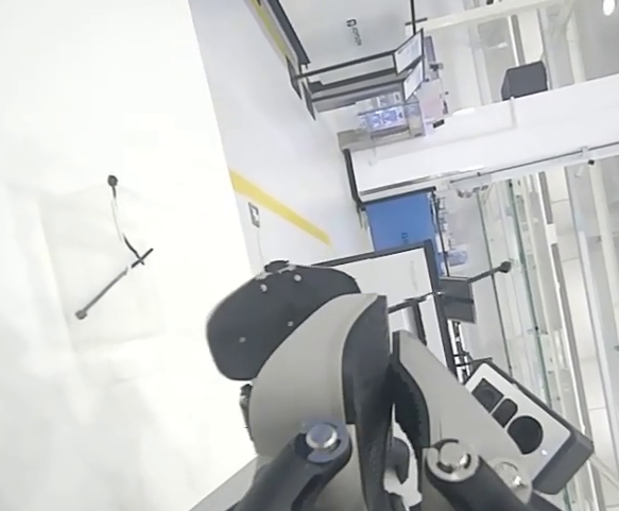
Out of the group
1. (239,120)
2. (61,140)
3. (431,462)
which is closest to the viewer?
(431,462)

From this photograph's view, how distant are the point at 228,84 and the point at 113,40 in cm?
161.2

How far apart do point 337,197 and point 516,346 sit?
2.35 metres

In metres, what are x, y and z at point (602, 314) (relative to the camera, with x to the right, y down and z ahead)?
(2.675, 0.545, 3.878)

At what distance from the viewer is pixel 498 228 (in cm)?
428.6

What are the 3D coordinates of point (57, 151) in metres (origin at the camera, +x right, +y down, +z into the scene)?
(-0.146, -0.058, 0.322)

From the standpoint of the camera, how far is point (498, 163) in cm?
317.7

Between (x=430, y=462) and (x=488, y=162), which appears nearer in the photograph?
(x=430, y=462)

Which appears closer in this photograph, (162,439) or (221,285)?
(162,439)

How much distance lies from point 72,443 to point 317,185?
267.4cm

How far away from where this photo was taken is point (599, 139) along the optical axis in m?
2.88

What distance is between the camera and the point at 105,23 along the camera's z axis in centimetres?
40.4

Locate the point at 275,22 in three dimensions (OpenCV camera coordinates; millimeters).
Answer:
(-129, -1128, 2561)

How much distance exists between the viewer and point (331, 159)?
336.9 centimetres

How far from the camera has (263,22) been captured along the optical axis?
2.52 meters

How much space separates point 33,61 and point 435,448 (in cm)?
33.6

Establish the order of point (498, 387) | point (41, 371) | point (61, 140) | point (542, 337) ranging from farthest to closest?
point (542, 337), point (61, 140), point (41, 371), point (498, 387)

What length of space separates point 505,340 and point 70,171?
445.5 cm

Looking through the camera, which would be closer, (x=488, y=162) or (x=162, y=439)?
(x=162, y=439)

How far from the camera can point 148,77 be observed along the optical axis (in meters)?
0.44

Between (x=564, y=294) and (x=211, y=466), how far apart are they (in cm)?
445.0

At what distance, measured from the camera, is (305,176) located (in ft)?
8.80

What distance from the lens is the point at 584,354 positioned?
13.114 ft
